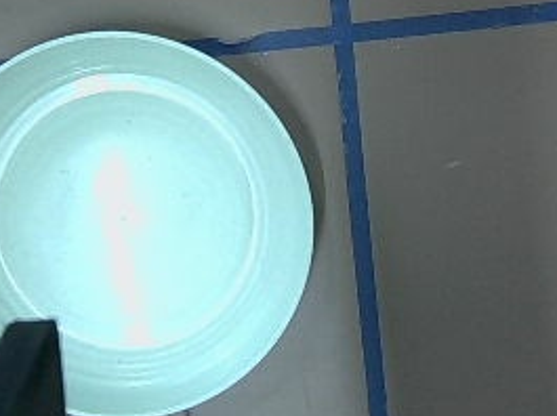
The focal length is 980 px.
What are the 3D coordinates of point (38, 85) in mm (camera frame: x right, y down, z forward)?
(-121, -62, 493)

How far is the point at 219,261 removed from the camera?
1.696 ft

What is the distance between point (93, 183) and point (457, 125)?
0.624 feet

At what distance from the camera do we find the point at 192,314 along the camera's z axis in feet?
1.716

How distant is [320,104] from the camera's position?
50.5 cm

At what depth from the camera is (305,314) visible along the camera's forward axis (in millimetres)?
528

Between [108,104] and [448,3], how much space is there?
181 millimetres

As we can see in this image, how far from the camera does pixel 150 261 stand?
51.9cm

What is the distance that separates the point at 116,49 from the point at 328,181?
128 mm

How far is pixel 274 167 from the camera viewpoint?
49.8cm

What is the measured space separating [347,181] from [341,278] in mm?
52

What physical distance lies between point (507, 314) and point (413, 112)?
11.8cm

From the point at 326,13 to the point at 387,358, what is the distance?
0.606ft

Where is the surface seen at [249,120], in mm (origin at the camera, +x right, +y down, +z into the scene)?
(-15, -44, 492)

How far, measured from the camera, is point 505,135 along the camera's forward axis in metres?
0.506

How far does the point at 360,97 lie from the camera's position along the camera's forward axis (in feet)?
1.654

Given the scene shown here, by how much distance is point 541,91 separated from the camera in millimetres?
501

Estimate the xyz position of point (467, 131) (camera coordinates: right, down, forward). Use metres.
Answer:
(0.098, -0.040, 0.506)
